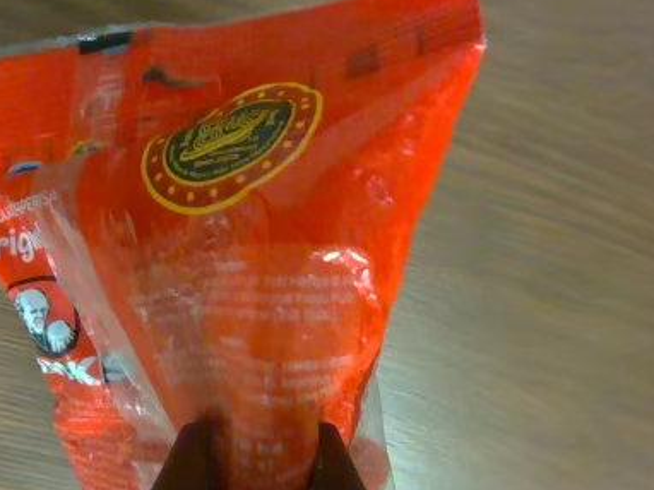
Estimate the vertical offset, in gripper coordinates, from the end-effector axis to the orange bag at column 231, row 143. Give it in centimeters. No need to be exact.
up by 5 centimeters
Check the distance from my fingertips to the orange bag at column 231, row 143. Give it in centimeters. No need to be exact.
~5 centimeters
